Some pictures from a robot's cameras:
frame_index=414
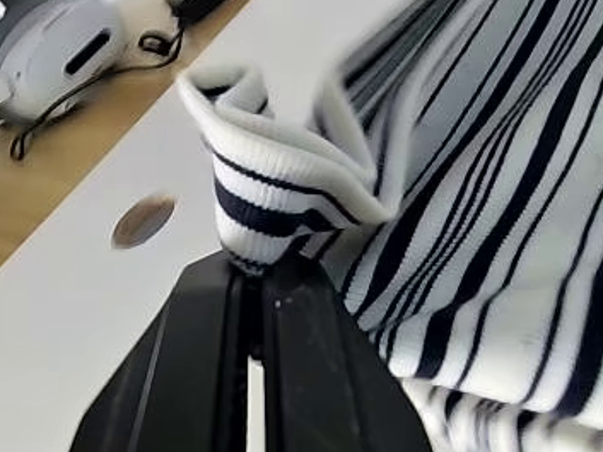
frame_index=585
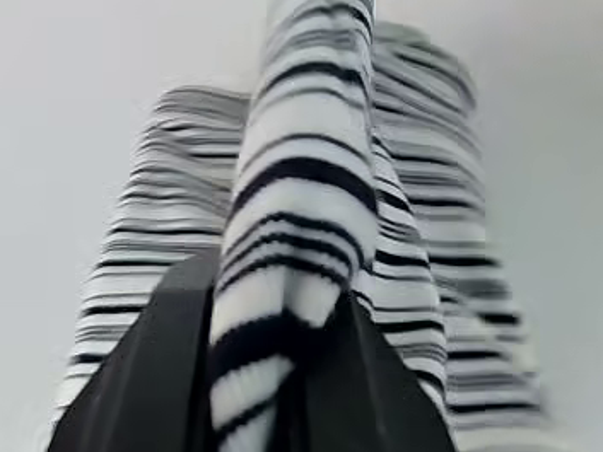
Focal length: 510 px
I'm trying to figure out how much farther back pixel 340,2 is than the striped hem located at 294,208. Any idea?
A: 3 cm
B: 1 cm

A: 3 cm

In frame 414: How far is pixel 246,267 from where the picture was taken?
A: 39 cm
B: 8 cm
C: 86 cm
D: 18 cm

B: 8 cm

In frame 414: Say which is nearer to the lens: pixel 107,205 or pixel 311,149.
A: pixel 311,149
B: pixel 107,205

A: pixel 311,149

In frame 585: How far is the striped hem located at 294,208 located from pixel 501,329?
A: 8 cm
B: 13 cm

B: 13 cm

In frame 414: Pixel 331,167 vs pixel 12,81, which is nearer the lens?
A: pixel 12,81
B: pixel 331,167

B: pixel 331,167

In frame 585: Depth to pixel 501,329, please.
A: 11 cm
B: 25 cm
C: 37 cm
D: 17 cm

D: 17 cm

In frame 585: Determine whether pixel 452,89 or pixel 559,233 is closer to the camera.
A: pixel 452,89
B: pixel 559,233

B: pixel 559,233

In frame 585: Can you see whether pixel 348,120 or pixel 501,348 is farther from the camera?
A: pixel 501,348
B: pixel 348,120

A: pixel 501,348

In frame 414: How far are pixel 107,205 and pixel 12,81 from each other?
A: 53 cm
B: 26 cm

B: 26 cm

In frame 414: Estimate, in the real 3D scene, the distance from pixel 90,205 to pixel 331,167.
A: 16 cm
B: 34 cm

B: 34 cm

